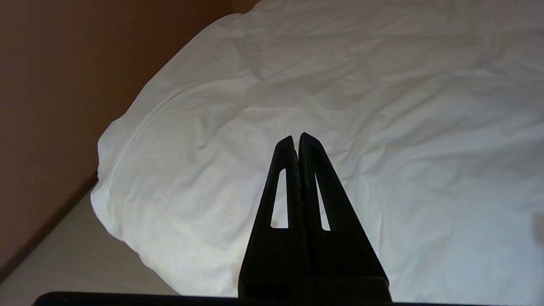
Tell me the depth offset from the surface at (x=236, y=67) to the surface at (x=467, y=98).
-8.2 inches
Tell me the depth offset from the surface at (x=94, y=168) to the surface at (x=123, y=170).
-27.7 inches
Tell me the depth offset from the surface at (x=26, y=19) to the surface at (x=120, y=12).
13.7 inches
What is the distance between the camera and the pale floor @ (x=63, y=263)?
40.7 inches
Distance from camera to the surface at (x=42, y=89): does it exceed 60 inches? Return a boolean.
false
